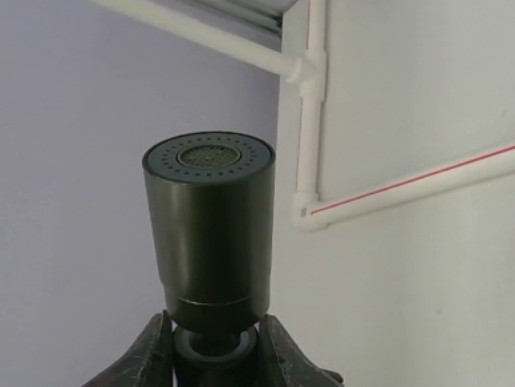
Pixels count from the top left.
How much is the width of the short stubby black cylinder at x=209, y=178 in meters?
Around 0.026 meters

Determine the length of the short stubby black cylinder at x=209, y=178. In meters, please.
Around 0.046 meters

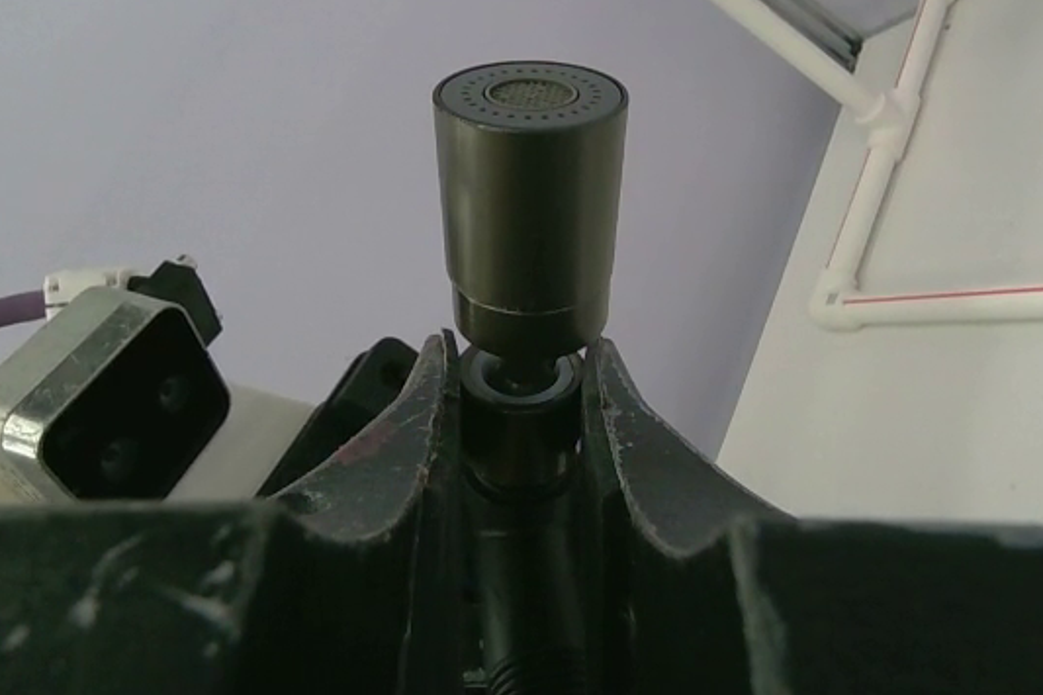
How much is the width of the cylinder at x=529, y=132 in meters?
Around 0.026 meters

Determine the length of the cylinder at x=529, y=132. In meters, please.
Around 0.045 meters

